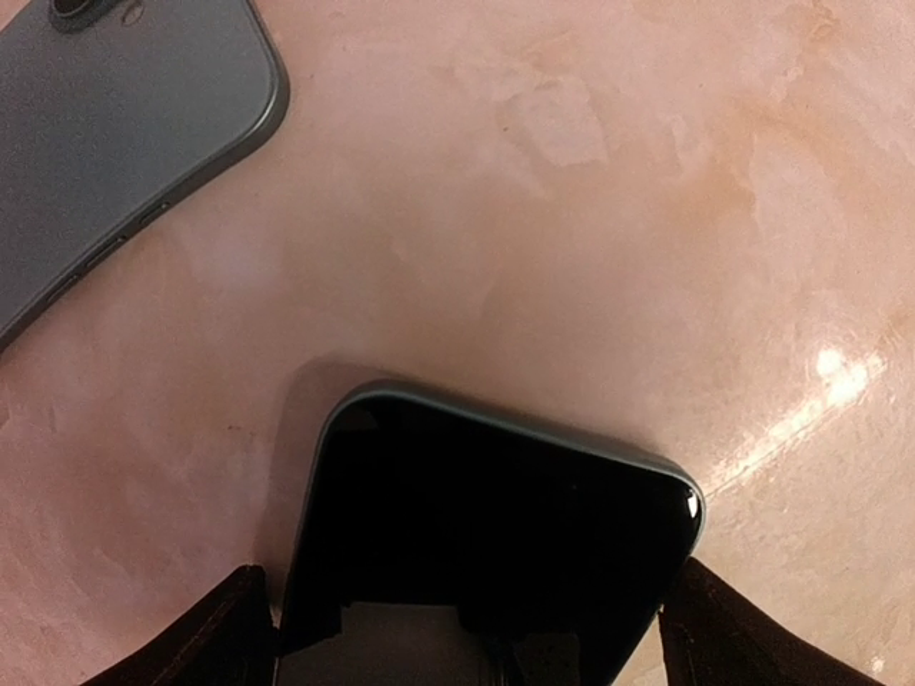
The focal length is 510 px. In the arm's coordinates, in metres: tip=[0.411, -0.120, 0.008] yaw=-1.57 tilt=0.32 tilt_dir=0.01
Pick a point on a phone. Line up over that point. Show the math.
Phone: at (538, 539)
Spot straight below the gripper: (465, 593)
Error right in the picture: about 0.013 m
Error up in the picture: about 0.017 m
Picture right, in the arm's axes = (cos(yaw), sin(yaw)) = (cos(-1.57), sin(-1.57)) = (0.001, -1.000)
Picture up, in the arm's axes = (-sin(yaw), cos(yaw)) = (1.000, 0.001)
Move = error right * picture right + error up * picture up = 0.013 * (0.001, -1.000) + 0.017 * (1.000, 0.001) = (0.017, -0.013) m
New position = tip + move = (0.411, -0.120) + (0.017, -0.013) = (0.428, -0.133) m
Length of the move = sqrt(0.017^2 + (-0.013)^2) = 0.021 m
Lined up before moving (within 0.02 m)? 0.021 >= 0.02, so no
